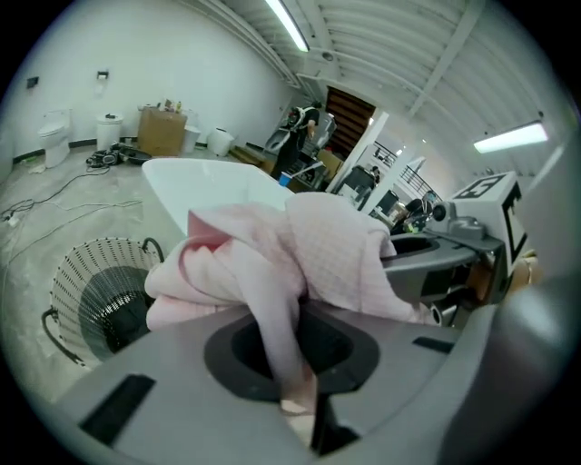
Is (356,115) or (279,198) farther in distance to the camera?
(356,115)

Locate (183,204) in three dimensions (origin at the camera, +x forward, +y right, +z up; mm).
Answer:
(532, -484, 124)

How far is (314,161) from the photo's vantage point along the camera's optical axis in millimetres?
2409

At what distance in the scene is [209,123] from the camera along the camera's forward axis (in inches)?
87.89

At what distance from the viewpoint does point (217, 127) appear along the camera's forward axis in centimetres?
245.1

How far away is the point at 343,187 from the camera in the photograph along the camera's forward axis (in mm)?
2276

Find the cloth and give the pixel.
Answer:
(271, 264)

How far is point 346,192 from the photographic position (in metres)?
2.282

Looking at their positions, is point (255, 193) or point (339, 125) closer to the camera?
point (255, 193)

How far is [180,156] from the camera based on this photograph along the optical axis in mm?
1671

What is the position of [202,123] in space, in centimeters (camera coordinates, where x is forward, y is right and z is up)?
(210.6, -178.6, 225.8)

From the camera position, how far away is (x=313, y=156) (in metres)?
2.673

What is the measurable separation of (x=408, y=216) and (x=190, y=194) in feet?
8.541

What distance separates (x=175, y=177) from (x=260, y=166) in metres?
3.215

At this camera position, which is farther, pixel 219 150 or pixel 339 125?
pixel 339 125

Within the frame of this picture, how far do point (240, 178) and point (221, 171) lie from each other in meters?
0.146

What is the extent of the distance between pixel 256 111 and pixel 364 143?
289.0 cm

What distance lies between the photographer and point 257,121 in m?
3.202
